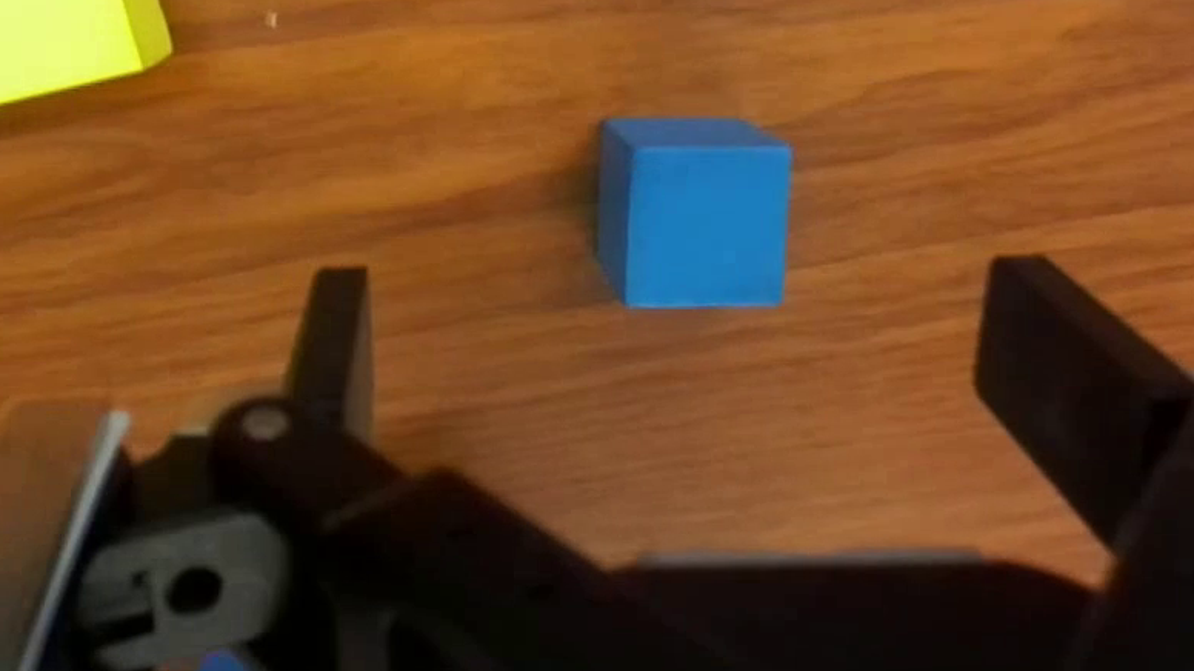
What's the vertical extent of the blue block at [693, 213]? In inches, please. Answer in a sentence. The blue block at [693, 213] stands 1.4 inches high.
